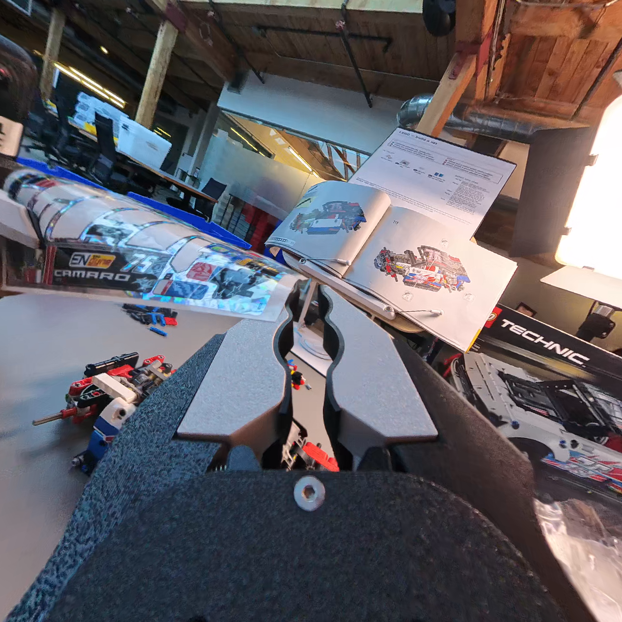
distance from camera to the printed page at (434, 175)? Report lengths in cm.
About 57 cm
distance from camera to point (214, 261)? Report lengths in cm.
About 13 cm
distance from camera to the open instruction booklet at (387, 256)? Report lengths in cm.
About 48 cm
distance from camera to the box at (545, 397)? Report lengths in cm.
About 41 cm
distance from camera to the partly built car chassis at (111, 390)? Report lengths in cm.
About 20 cm
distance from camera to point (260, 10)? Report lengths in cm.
About 345 cm
